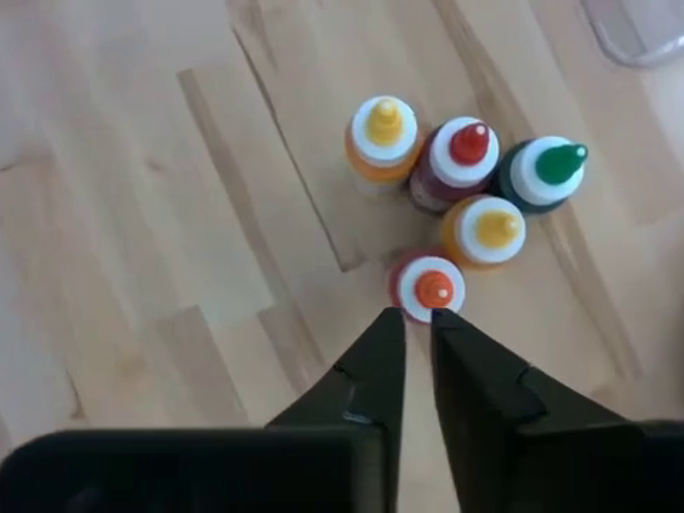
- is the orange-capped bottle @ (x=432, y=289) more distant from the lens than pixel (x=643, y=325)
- no
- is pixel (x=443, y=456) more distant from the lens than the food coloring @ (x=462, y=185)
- yes
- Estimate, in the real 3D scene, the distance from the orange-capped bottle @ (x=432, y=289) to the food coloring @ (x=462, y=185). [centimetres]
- 4.8 cm
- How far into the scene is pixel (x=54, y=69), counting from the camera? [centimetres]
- It's about 29.9 cm away.
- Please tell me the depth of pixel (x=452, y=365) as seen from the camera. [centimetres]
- 8.5 cm, roughly.
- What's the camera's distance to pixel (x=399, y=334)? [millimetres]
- Roughly 90 mm from the viewpoint.
